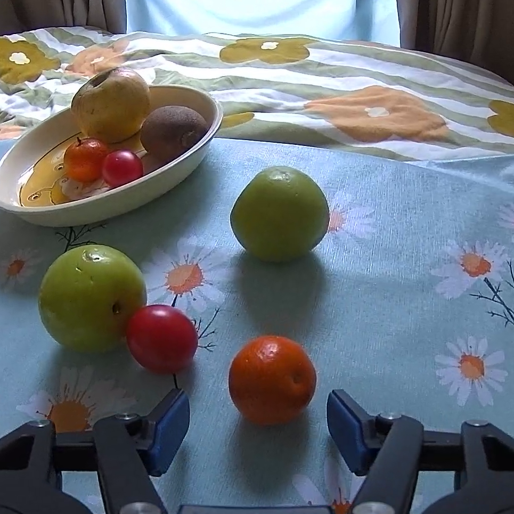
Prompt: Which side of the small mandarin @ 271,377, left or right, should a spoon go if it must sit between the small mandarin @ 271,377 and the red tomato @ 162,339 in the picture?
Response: left

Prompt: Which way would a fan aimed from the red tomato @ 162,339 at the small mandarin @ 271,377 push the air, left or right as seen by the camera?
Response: right

